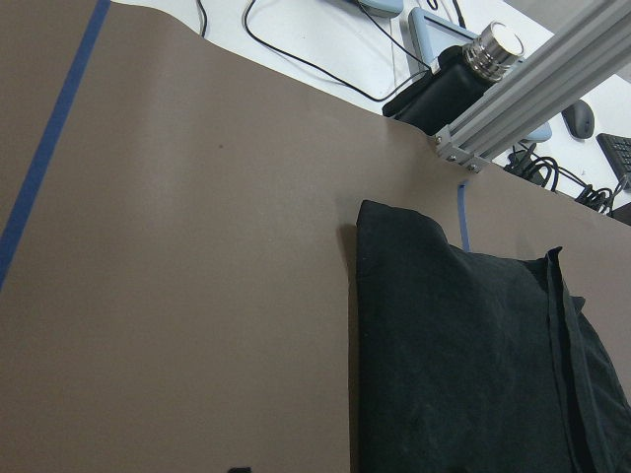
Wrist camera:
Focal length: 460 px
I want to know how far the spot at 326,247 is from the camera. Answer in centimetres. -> 40.7 cm from the camera.
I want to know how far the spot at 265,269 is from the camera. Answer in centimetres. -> 36.7 cm from the camera.
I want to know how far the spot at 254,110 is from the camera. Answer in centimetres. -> 43.3 cm from the camera.
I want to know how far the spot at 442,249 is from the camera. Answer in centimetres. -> 45.6 cm from the camera.
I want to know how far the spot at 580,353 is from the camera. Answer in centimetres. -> 49.7 cm from the camera.
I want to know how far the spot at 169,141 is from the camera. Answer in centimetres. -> 37.3 cm from the camera.
